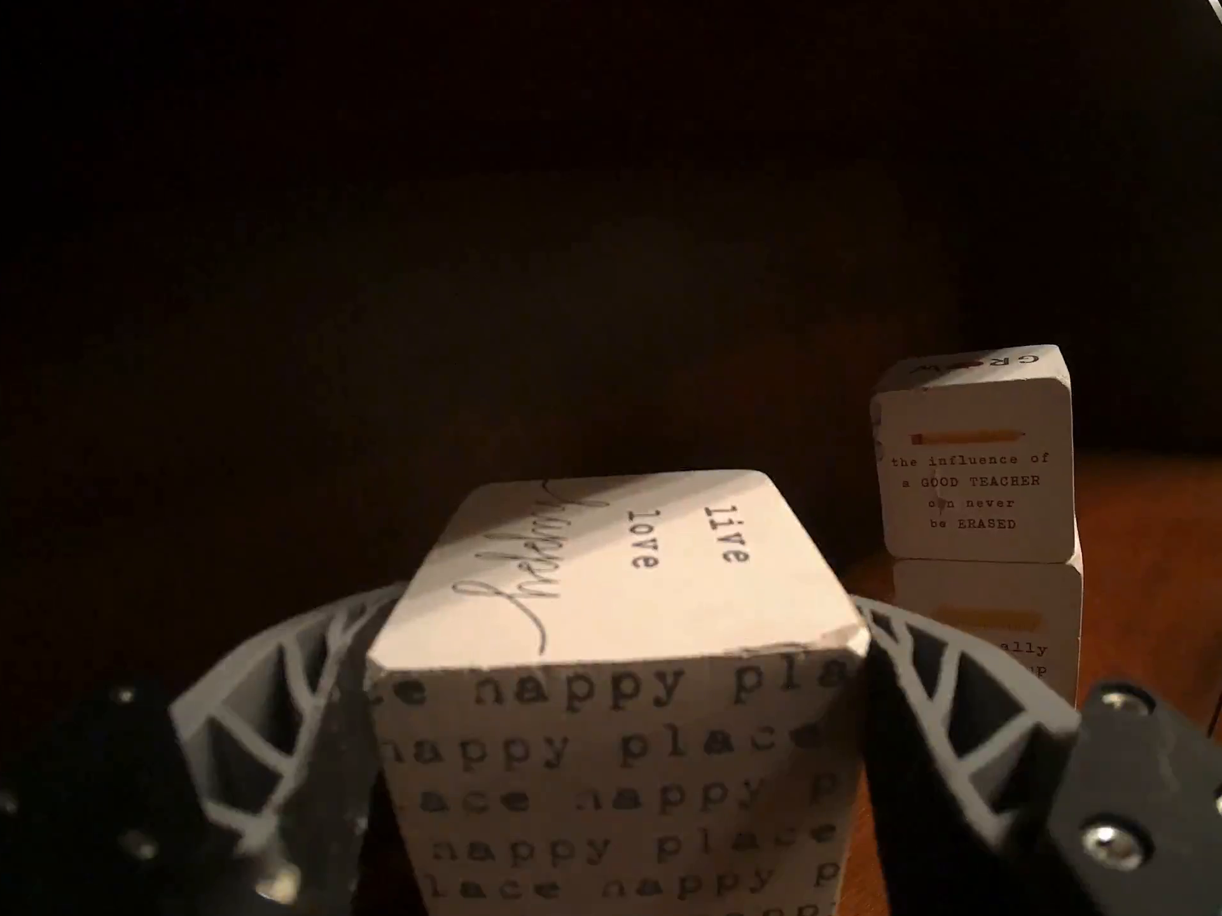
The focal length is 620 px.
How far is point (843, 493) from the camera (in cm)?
49.1
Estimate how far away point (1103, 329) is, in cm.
50.4
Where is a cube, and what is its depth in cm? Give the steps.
Position in the image: (612, 674)
Opposite edges: (379, 740), (859, 712)
Size in pixels = √((859 − 379)² + (740 − 712)²) = 481 px
Real size ≈ 6.8 cm
Depth = focal length × real size / size in pixels = 620 × 6.8 / 481 = 8.8 cm
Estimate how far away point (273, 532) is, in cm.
26.3
